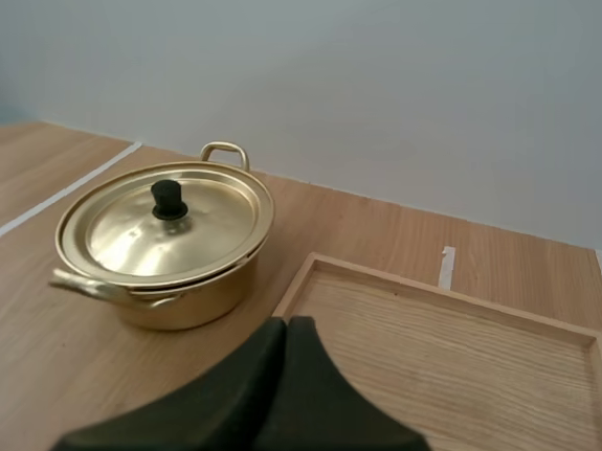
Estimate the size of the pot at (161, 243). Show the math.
True span ≈ 16.6 cm
Opposite edges: (57, 287), (274, 209)
Span in the image = √((274 - 57)² + (287 - 209)²) = 231 px
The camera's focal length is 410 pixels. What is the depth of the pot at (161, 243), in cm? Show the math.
Distance from the camera = focal length · true span / span in the image = 410 · 16.6 / 231 = 29.5 cm
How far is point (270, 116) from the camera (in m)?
0.488
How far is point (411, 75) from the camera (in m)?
0.407
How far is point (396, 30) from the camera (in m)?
0.388
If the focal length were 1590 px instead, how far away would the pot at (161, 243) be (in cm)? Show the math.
Distance from the camera = focal length · true span / span in the image = 1590 · 16.6 / 231 = 114.3 cm
